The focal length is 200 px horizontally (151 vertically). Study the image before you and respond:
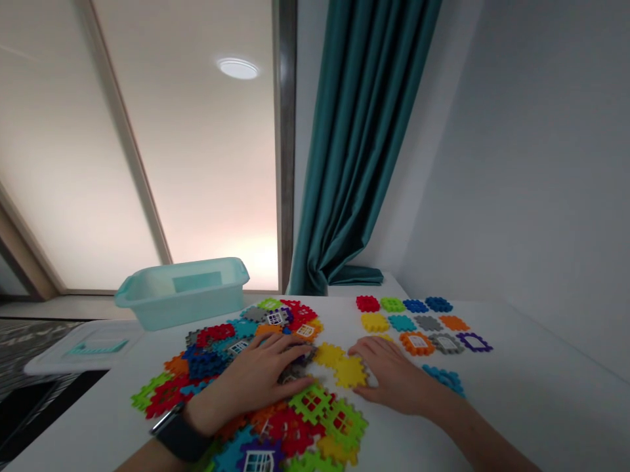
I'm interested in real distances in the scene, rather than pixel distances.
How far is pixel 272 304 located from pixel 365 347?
0.942 feet

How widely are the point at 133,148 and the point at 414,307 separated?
4.804 ft

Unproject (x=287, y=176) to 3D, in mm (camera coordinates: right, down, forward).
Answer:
(-136, -386, 1000)

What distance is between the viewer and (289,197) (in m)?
1.060

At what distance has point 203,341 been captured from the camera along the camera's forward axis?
413 mm

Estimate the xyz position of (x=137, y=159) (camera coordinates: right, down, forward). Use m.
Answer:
(-0.872, -0.500, 1.011)

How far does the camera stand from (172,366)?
1.184 feet

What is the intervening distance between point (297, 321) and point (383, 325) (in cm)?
19.4

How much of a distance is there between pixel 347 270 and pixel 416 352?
0.760 meters

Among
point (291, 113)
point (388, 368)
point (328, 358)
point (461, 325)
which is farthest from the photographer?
point (291, 113)

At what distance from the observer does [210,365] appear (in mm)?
356

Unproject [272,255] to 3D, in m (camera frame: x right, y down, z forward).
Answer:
(-0.292, 0.177, 1.413)

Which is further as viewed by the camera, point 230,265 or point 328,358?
point 230,265

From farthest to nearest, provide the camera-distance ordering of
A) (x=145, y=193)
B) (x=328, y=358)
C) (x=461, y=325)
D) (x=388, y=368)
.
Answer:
(x=145, y=193) → (x=461, y=325) → (x=328, y=358) → (x=388, y=368)

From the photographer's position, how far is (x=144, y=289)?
515mm

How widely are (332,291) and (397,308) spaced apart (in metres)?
0.570

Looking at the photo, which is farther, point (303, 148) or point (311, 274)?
point (311, 274)

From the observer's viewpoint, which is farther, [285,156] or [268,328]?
[285,156]

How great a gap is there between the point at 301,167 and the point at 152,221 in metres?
0.994

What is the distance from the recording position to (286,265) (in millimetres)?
1229

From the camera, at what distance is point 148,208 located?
1.187 m

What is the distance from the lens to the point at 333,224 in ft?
3.303

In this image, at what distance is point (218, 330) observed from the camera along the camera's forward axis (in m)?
0.444
